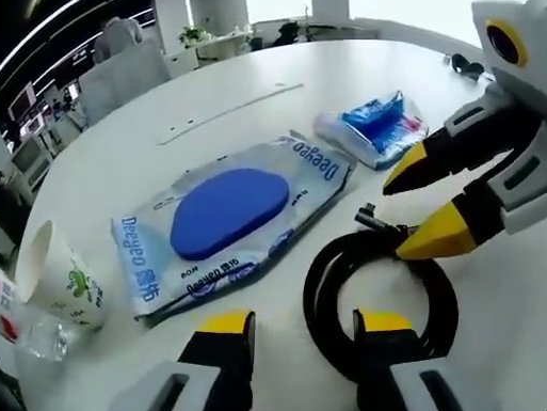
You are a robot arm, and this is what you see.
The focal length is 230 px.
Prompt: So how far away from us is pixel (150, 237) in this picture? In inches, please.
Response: 7.0 inches

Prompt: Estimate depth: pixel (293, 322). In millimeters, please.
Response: 127 millimeters

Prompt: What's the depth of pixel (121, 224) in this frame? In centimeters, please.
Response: 17.5 centimeters

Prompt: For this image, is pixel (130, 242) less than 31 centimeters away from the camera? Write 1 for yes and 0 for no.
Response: 1

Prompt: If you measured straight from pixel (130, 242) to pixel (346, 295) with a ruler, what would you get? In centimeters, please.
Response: 17.6 centimeters

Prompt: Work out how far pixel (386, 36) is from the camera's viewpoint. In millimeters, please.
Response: 1671 millimeters

